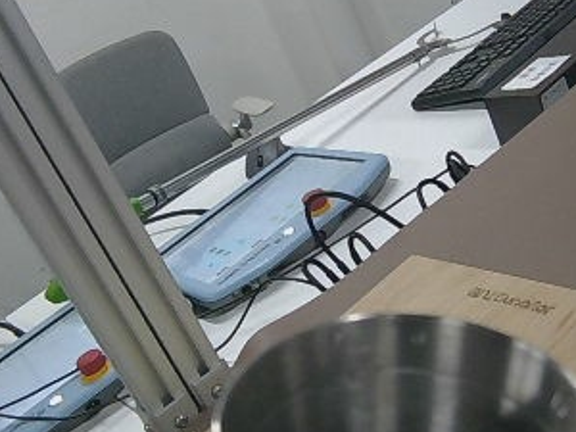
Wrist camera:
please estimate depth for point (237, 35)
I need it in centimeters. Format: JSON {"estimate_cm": 285.5}
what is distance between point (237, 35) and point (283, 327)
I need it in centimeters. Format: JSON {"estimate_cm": 226.9}
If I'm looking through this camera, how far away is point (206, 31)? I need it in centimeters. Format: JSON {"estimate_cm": 279.4}
